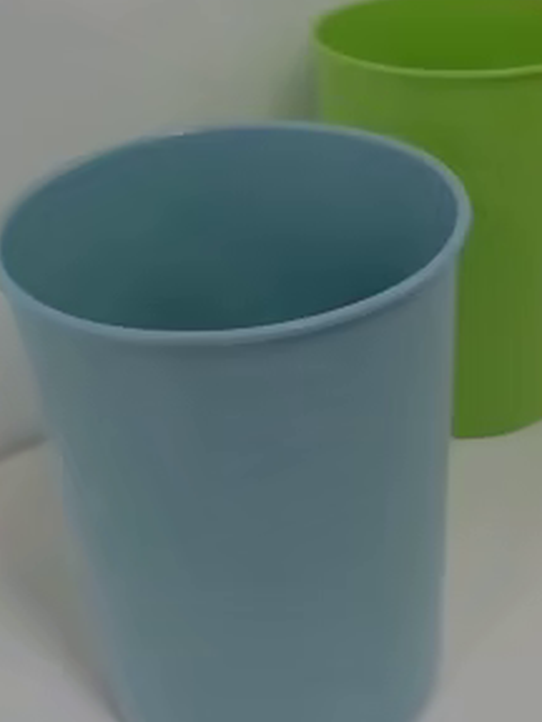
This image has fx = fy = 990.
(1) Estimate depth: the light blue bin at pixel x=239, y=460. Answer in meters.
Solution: 0.305 meters
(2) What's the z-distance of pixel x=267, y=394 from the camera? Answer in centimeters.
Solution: 29.1 centimeters
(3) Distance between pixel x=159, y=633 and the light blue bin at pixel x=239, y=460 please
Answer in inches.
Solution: 3.7 inches
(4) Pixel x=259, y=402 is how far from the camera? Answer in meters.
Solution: 0.292 meters
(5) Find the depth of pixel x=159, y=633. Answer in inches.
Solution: 14.4 inches
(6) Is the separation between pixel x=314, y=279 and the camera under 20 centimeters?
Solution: no
